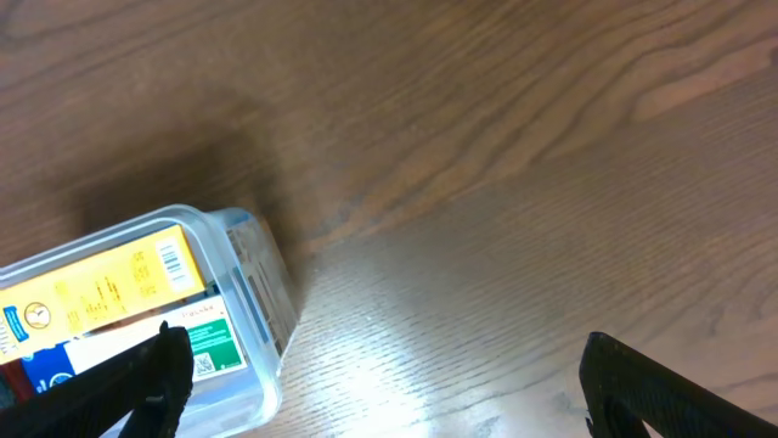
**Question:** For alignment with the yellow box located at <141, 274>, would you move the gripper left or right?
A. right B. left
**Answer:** B. left

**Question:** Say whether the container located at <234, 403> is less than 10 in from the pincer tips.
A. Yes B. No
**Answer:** A. Yes

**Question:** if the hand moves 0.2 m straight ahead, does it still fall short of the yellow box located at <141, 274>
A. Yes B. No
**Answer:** B. No

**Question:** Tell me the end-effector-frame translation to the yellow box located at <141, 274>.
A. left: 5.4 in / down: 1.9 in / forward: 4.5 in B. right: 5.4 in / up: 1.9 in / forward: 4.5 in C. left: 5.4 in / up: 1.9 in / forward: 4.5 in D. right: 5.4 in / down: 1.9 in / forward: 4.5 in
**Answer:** A. left: 5.4 in / down: 1.9 in / forward: 4.5 in

